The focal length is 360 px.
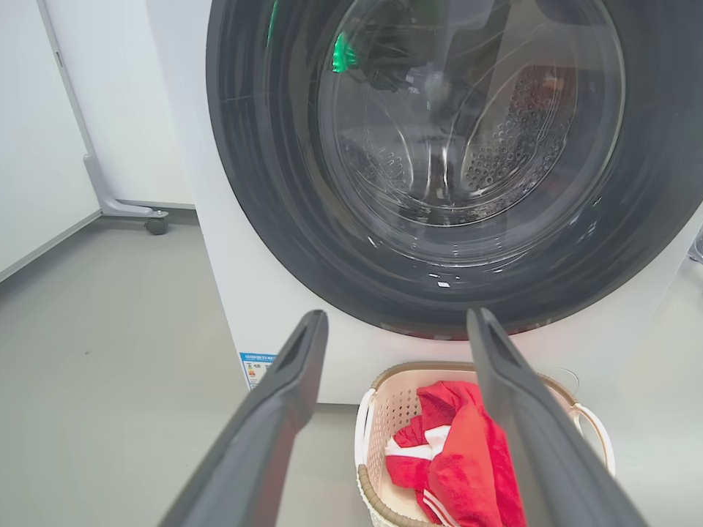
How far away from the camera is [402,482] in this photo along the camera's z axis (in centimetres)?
41.7

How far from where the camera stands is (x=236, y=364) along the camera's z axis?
61.8cm

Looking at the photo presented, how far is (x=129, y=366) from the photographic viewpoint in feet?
1.95

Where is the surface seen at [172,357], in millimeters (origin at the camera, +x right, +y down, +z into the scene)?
(-294, 156, 614)

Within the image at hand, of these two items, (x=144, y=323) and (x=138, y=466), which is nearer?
(x=138, y=466)

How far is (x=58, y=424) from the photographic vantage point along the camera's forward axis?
0.50m

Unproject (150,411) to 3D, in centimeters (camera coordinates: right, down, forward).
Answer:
(-29.0, 21.6, 53.5)

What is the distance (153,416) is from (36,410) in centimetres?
15.5

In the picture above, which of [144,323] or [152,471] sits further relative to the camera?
[144,323]

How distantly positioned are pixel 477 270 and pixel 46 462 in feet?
1.93

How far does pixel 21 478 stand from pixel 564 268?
0.70 metres

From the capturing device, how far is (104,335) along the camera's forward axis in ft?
2.08

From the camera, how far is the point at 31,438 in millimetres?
484

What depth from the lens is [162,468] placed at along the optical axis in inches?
18.62

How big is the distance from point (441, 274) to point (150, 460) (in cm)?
45.0

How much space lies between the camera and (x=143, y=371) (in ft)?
1.93
